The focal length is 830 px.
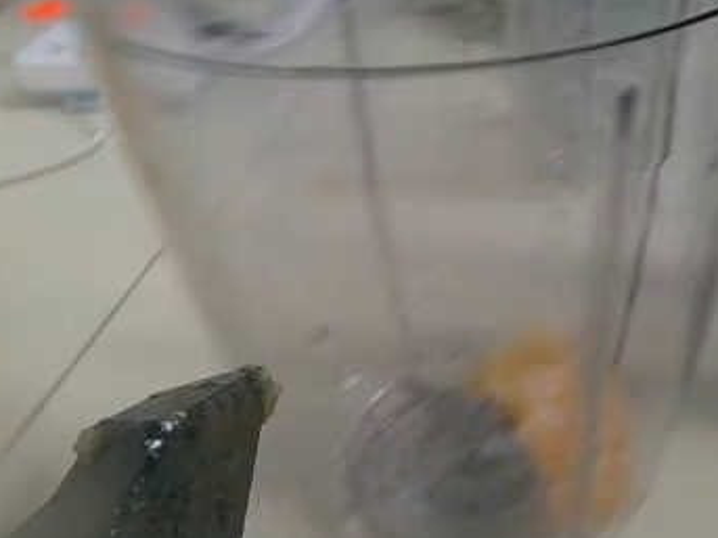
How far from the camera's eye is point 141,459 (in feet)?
0.233

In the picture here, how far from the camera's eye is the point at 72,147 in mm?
484

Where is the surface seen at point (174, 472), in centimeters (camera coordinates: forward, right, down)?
(7.4, -1.6, 1.8)

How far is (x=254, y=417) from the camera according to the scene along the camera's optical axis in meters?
0.101

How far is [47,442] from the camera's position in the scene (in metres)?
0.297

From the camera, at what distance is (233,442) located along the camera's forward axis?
92 millimetres

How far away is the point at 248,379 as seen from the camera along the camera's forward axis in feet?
0.330

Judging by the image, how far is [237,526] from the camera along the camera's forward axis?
0.091m

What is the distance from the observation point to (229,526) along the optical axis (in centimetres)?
8.8

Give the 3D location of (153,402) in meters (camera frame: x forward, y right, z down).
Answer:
(0.086, -0.021, 0.014)

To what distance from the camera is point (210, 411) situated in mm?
86
